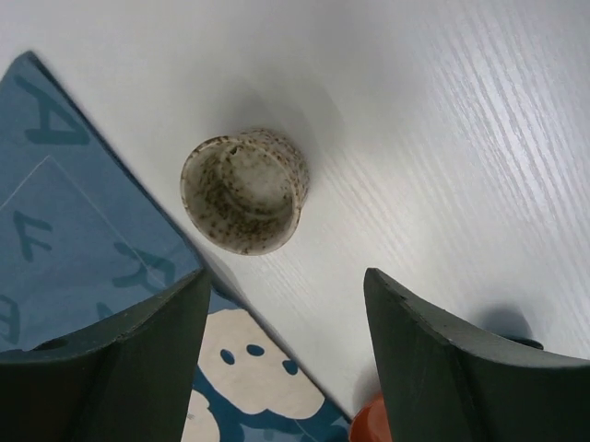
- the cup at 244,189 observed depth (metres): 0.24
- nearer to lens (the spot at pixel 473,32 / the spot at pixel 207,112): spot at pixel 473,32
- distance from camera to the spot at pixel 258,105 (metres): 0.21
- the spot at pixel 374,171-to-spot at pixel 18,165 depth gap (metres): 0.07
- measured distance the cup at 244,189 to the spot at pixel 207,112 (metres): 0.05
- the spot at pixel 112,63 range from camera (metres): 0.22
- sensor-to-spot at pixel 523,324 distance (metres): 0.23
